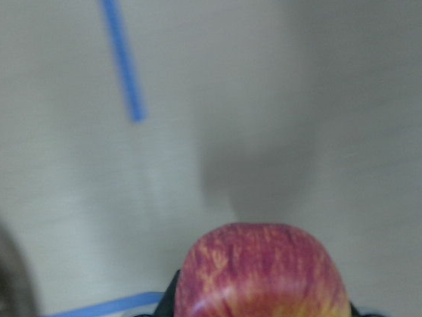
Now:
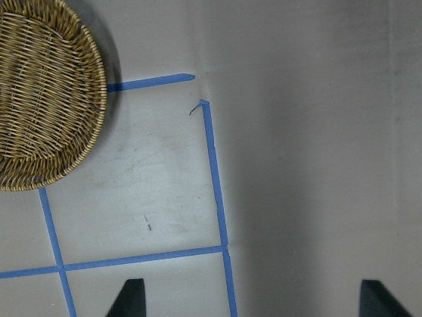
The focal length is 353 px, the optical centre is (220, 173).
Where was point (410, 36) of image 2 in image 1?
out of view
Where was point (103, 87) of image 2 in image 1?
out of view
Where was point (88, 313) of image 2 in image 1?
out of view
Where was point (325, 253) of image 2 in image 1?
out of view
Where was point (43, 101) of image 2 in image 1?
out of view
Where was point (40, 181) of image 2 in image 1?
out of view
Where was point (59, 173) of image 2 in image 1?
out of view
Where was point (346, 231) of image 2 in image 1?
out of view
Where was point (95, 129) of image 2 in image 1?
out of view
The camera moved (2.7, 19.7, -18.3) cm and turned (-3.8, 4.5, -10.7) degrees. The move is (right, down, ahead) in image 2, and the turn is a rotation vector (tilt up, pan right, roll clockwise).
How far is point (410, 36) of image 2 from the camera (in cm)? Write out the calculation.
Match in image 1: out of view, so can't triangulate
Depth ≈ 42.8 cm
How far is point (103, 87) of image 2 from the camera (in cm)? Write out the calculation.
Match in image 1: out of view, so can't triangulate
Depth ≈ 40.8 cm
